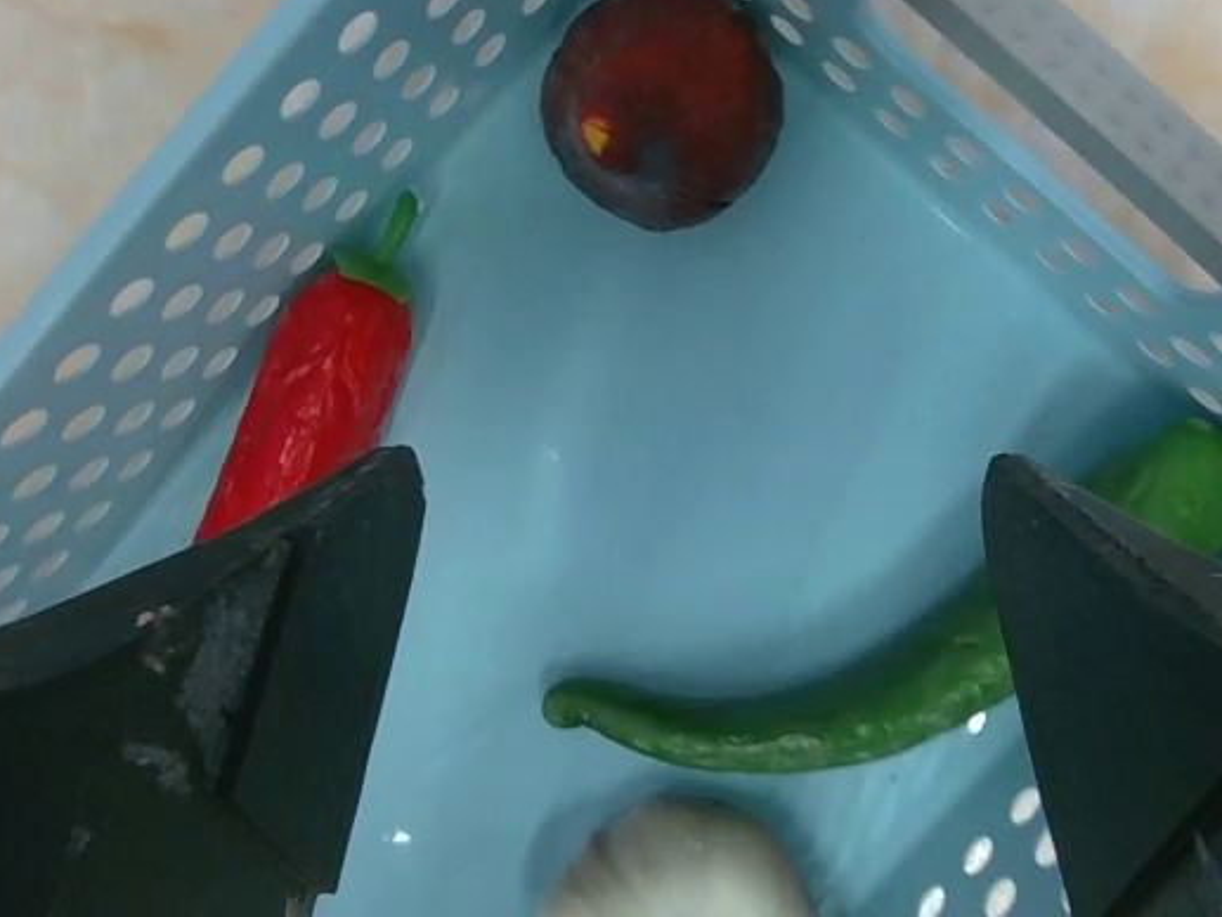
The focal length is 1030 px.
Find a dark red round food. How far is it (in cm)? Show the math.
Position in the image: (658, 76)
Endpoints: (579, 16), (747, 185)
Span in the image = sqrt((747 - 579)^2 + (185 - 16)^2) = 238 px
Actual span: about 4.8 cm
Distance = focal length * actual span / span in the image = 1030 * 4.8 / 238 = 20.8 cm
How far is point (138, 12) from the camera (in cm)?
24.3
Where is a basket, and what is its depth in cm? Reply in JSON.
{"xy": [715, 402], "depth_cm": 23.9}
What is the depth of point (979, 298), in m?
0.236
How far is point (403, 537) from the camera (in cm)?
14.4
